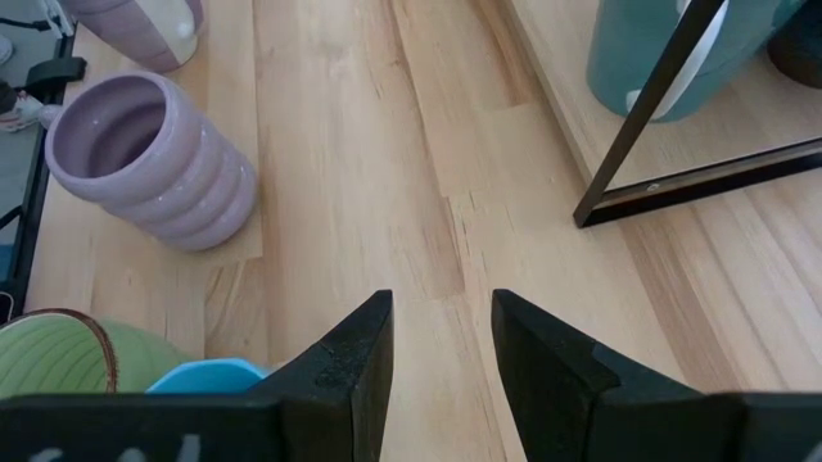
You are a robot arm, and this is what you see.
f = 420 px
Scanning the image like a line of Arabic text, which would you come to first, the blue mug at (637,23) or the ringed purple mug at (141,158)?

The blue mug

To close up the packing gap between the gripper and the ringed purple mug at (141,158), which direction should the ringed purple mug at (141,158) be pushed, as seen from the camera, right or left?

Right

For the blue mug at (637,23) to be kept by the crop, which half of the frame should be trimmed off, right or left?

Left

